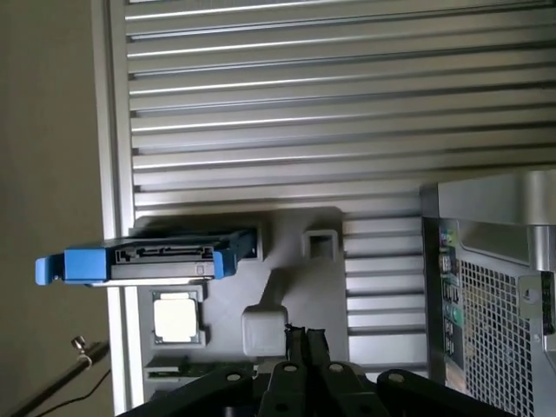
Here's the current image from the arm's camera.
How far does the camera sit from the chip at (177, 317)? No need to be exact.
About 34cm.
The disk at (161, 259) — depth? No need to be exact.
It's 20cm away.
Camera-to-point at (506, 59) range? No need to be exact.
34cm from the camera.
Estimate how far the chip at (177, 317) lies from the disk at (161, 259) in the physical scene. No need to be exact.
Straight line: 16cm.
